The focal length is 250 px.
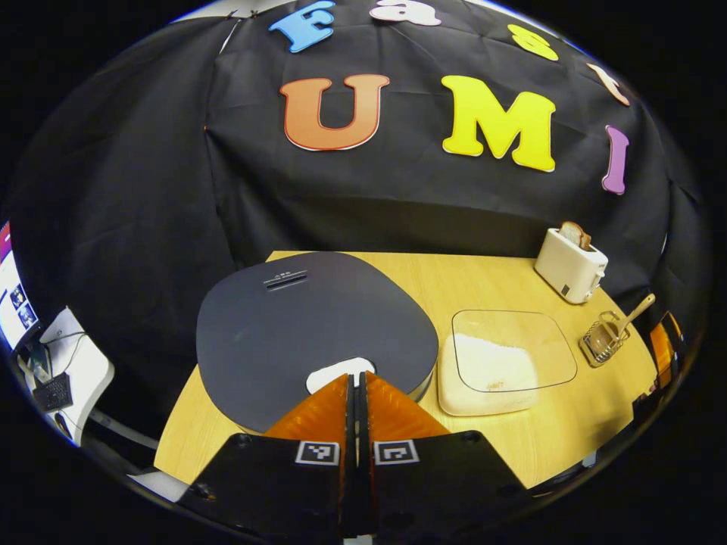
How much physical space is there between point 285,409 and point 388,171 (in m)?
0.62

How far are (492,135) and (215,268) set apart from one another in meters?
1.00

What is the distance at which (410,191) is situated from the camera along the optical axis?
23.73 inches

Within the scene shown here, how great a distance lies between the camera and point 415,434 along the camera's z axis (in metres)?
0.07

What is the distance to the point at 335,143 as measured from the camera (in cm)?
55.4

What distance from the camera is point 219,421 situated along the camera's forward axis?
0.22 m

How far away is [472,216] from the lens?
0.61m

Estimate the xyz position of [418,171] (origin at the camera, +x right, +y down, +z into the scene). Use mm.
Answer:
(145, -301, 570)

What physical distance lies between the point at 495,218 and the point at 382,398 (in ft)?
2.19

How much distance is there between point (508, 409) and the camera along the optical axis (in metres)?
0.23

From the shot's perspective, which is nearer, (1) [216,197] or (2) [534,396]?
(2) [534,396]

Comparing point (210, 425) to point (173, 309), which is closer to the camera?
point (210, 425)

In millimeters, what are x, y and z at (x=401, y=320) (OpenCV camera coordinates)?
(32, 45, 193)

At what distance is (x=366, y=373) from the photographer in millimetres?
139

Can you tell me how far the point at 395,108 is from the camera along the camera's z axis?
482mm

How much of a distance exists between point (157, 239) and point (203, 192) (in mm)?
233

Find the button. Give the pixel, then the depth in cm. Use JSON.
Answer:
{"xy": [339, 373], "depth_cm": 14.8}

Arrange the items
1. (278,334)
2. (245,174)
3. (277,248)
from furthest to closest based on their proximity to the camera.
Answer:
(277,248), (245,174), (278,334)
